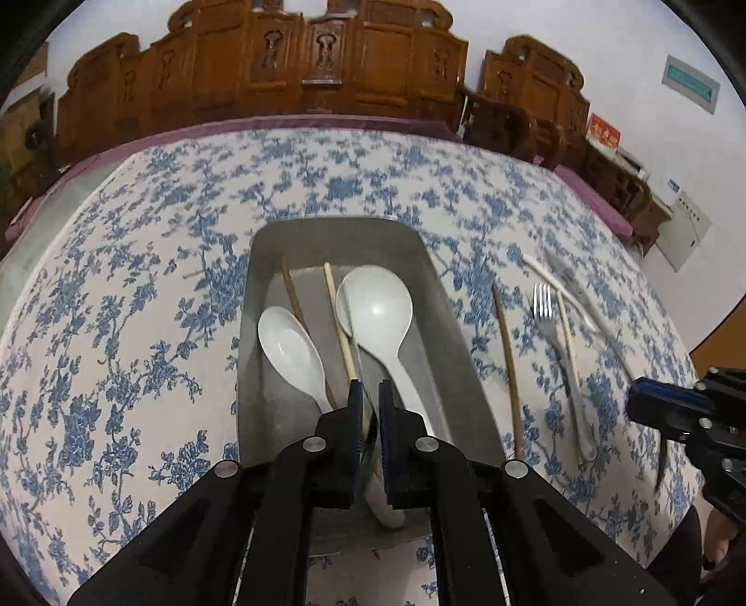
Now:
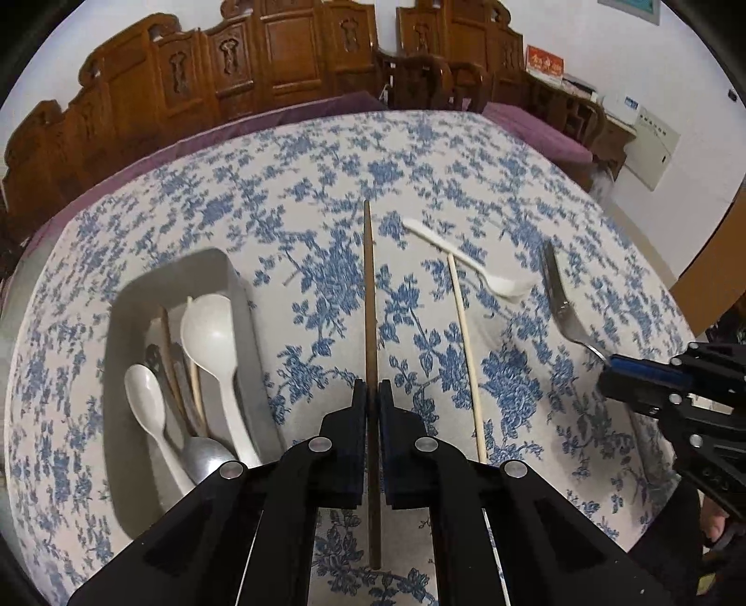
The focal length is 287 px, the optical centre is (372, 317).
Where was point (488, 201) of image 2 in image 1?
[576, 255]
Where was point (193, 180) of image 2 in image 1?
[304, 152]
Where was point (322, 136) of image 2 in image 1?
[433, 155]
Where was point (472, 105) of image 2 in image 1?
[545, 163]
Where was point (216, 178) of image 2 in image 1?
[333, 159]
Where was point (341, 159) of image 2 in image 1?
[458, 182]
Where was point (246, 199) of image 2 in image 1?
[376, 188]
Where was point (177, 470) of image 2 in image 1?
hidden
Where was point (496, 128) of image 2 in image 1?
[569, 190]
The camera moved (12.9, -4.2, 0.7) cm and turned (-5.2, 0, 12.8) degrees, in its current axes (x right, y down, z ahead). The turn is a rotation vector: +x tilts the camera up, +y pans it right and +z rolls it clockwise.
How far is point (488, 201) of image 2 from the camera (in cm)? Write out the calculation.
In image 1: (576, 255)
Lens distortion: too large to triangulate
Depth by eye ≈ 33.0 cm
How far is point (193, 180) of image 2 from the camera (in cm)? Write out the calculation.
In image 1: (304, 152)
Lens distortion: too large to triangulate
Depth by eye ≈ 37.2 cm
